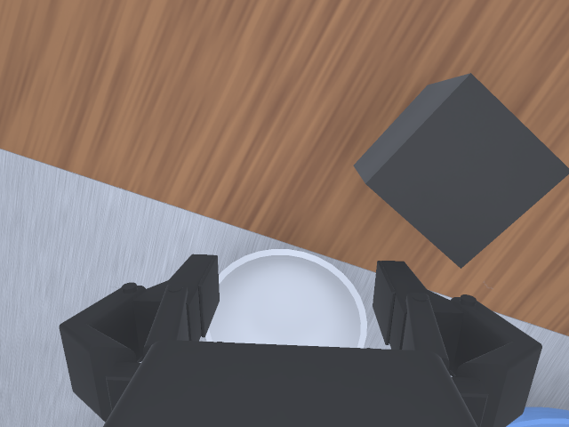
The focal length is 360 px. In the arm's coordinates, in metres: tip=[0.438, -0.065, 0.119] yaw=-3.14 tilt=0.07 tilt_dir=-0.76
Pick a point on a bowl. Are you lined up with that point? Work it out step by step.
Bowl: at (287, 302)
Going straight down, the gripper lands at: (299, 258)
Error right in the picture ≈ -0.006 m
Error up in the picture ≈ -0.029 m
Picture right, in the arm's axes = (cos(yaw), sin(yaw)) = (cos(-3.14), sin(-3.14)) = (-1.000, -0.002)
Picture up, in the arm's axes = (-sin(yaw), cos(yaw)) = (0.002, -1.000)
Move = error right * picture right + error up * picture up = -0.006 * (-1.000, -0.002) + (-0.029) * (0.002, -1.000) = (0.006, 0.029) m
Target = tip + move = (0.438, -0.065) + (0.006, 0.029) = (0.444, -0.036) m
Length of the move = sqrt(0.006^2 + 0.029^2) = 0.030 m
Lined up (within 0.02 m)? 0.030 >= 0.02, so no
